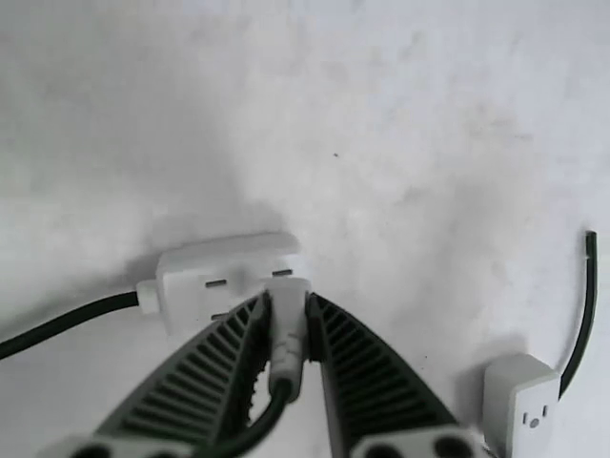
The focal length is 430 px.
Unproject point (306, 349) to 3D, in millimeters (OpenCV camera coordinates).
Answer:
(0, 33, 118)

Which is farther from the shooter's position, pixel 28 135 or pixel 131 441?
pixel 28 135

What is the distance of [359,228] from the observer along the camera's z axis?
0.601ft

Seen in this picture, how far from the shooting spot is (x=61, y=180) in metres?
0.144

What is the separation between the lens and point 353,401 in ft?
0.296

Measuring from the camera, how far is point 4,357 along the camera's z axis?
14.7 cm

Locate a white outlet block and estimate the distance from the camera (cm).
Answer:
(224, 272), 15.5 cm

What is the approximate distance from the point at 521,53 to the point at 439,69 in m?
0.041

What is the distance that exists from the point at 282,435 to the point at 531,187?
16.3 centimetres

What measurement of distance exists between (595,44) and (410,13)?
0.316 ft

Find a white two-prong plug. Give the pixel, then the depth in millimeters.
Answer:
(288, 334), 117 millimeters

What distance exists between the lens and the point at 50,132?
0.459 ft

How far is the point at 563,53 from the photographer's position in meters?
0.191

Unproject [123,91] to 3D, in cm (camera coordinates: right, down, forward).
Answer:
(-6.0, -4.6, 14.3)

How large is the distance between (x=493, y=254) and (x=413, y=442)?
0.152 metres

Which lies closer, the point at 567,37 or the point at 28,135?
the point at 28,135

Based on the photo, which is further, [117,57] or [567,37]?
[567,37]

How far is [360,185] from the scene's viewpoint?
178 millimetres

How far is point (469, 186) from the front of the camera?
0.637 ft
